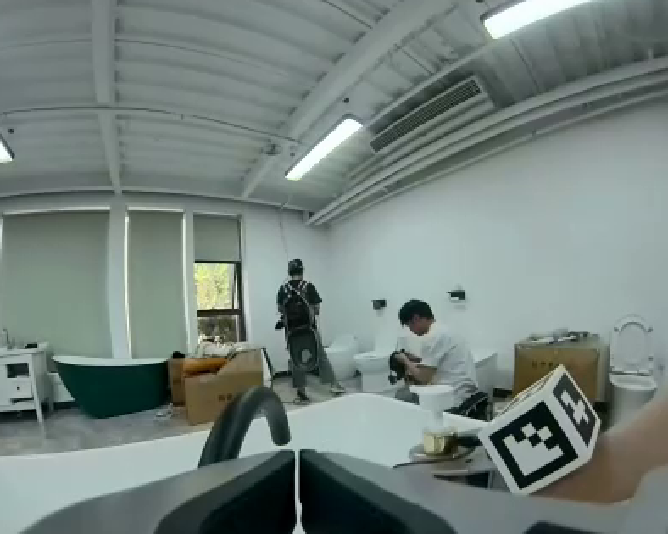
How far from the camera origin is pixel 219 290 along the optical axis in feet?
11.08

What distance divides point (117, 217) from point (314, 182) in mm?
2639

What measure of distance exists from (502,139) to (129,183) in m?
4.03

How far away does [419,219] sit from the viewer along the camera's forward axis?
3.12 meters

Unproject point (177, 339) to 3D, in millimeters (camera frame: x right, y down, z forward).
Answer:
(-2020, 880, 2821)

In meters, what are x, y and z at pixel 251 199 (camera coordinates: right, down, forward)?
(-1.117, -0.980, 3.513)

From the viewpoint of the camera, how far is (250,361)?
2.07 meters

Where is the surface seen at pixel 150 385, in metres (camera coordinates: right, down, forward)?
(-1.847, 1.132, 1.972)

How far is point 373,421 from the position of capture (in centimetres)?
89.1

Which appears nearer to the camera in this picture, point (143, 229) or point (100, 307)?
point (100, 307)

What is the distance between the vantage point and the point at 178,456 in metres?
0.50

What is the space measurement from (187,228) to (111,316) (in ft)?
4.96

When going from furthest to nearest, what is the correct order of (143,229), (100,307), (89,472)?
1. (143,229)
2. (100,307)
3. (89,472)

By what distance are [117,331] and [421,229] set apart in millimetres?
3832

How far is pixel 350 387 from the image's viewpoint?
2864 mm

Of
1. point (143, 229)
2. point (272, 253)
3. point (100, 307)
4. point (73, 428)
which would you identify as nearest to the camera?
point (73, 428)

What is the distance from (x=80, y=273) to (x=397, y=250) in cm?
394.7

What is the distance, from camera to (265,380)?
83.18 inches

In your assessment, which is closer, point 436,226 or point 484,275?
point 484,275

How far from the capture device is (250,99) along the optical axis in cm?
207.6

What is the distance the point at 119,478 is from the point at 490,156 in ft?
11.41

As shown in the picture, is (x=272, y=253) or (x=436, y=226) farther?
(x=272, y=253)

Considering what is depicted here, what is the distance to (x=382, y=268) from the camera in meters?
3.51
